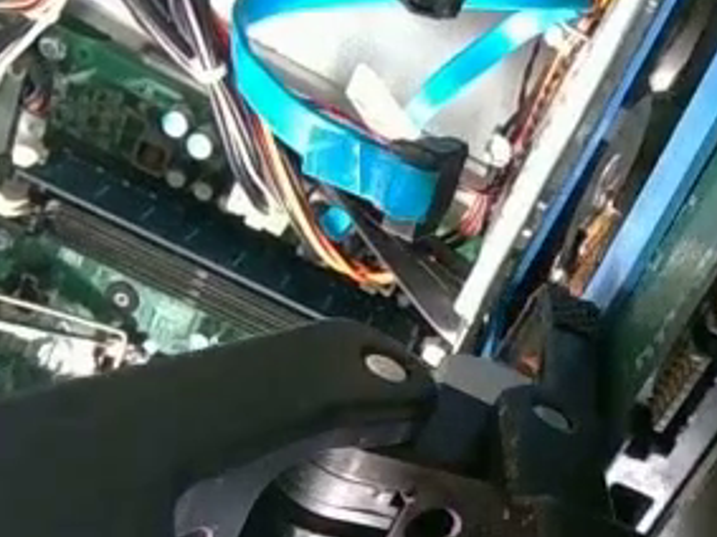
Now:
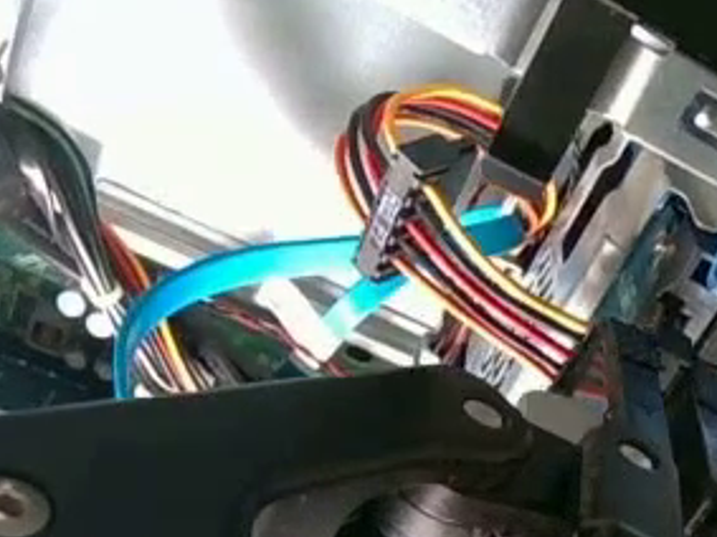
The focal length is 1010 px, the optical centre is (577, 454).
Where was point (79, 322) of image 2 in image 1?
[181, 142]
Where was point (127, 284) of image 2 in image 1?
[232, 65]
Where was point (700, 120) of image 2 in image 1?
out of view
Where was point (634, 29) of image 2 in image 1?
out of view
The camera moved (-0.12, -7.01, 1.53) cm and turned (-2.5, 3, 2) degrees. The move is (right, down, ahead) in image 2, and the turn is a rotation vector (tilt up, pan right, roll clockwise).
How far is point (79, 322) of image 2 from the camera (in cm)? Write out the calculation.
Match in image 1: (181, 142)
Lens distortion: small
Without the rotation = (181, 142) rotated by (2.5, -3, -2) degrees = (100, 101)
Disparity in y = 101 - 322 = -221 px
Pixels from centre = 101 - 454 = -353 px
Depth = (focal length · move down - pixels from centre · move ahead) / disparity = (1010 · (-7.01) - (-353) · 1.53) / (-221) = (-7080.1 - (-540.09)) / (-221) = -6540.01 / (-221) = 29.6 cm
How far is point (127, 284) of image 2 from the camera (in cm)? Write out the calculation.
Match in image 1: (232, 65)
Lens distortion: small
Without the rotation = (232, 65) rotated by (2.5, -3, -2) degrees = (150, 19)
Disparity in y = 19 - 284 = -265 px
Pixels from centre = 19 - 454 = -435 px
Depth = (focal length · move down - pixels from centre · move ahead) / disparity = (1010 · (-7.01) - (-435) · 1.53) / (-265) = (-7080.1 - (-665.55)) / (-265) = -6414.55 / (-265) = 24.2 cm
